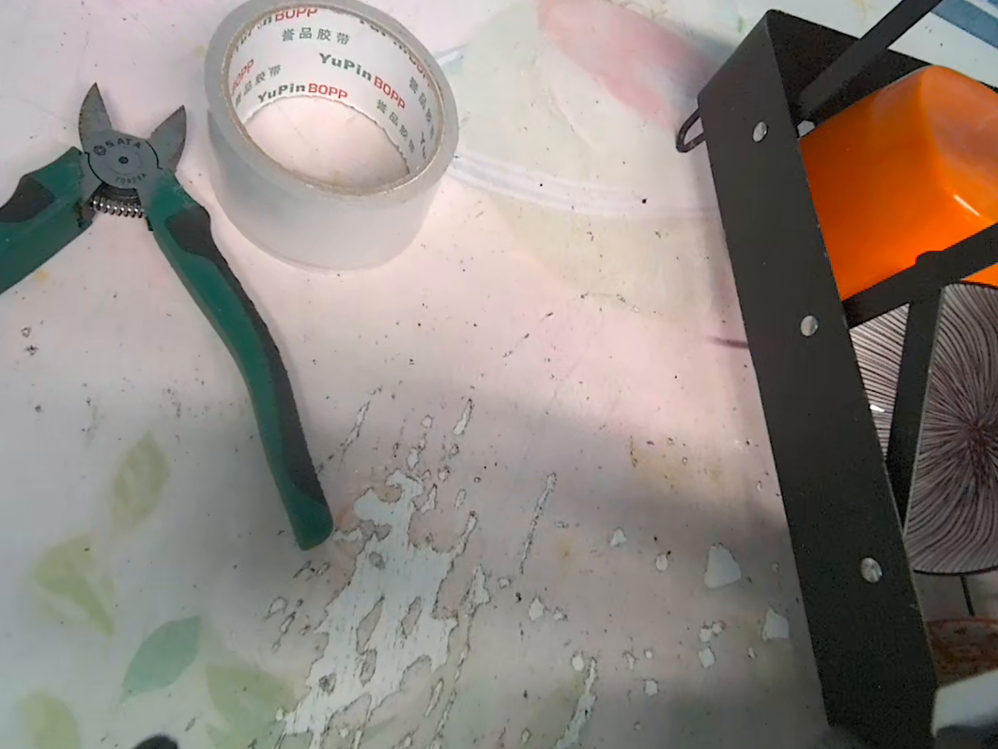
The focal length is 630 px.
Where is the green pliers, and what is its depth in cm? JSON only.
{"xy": [118, 164], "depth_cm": 23.0}
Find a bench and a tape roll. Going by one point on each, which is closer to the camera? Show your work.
Bench: pixel (489, 413), depth ≈ 26.9 cm
Tape roll: pixel (313, 223), depth ≈ 23.2 cm
Comparison: 23.2 < 26.9
Closer: tape roll
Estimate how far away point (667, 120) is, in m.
0.370
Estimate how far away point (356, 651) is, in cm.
22.4
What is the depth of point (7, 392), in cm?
21.0
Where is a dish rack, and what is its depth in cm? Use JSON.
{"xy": [796, 324], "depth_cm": 27.5}
